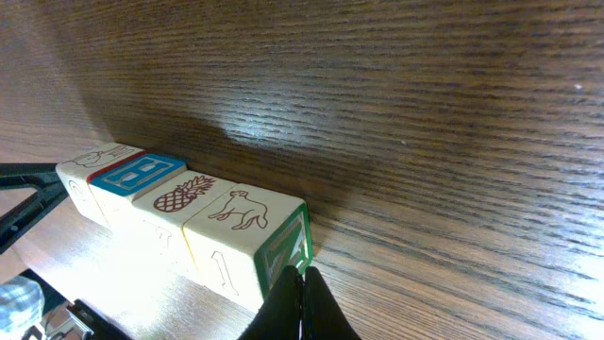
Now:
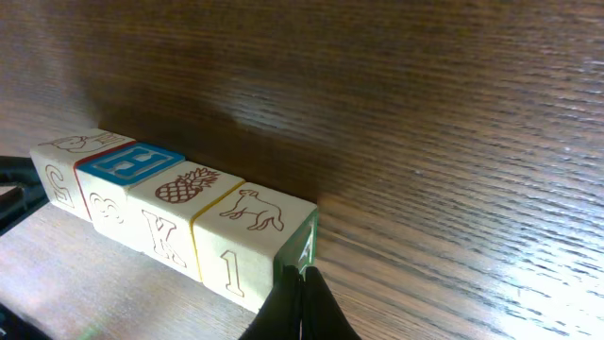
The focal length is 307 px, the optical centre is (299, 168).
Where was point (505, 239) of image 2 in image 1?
[520, 210]
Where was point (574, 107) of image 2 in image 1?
[578, 30]
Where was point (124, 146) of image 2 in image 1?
[132, 158]
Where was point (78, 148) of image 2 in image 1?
[93, 163]
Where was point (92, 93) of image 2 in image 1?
[106, 110]
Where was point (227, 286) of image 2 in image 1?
[223, 286]
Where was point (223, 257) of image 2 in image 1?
[213, 258]
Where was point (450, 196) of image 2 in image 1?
[446, 166]
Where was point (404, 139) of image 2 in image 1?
[383, 107]
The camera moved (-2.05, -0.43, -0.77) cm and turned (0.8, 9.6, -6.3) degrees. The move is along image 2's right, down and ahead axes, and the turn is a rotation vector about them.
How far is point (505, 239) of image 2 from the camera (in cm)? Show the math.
In image 1: (520, 210)
Lens distortion: small
With the camera's turn undone = (520, 210) rotated by (-0.8, -9.6, 6.3) degrees = (445, 229)
Parallax in x = 445 - 505 = -60 px
Pixels from centre = 445 - 299 = 146 px
Depth = (focal length × move right - pixels from centre × move ahead) / parallax = (307 × (-2.05) - 146 × (-0.77)) / (-60) = (-629.35 - (-112.42)) / (-60) = -516.93 / (-60) = 8.6 cm
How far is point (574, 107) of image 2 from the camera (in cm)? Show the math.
In image 1: (578, 30)
Lens distortion: small
With the camera's turn undone = (578, 30) rotated by (-0.8, -9.6, 6.3) degrees = (506, 77)
Parallax in x = 506 - 574 = -68 px
Pixels from centre = 506 - 299 = 207 px
Depth = (focal length × move right - pixels from centre × move ahead) / parallax = (307 × (-2.05) - 207 × (-0.77)) / (-68) = (-629.35 - (-159.39)) / (-68) = -469.96 / (-68) = 6.9 cm
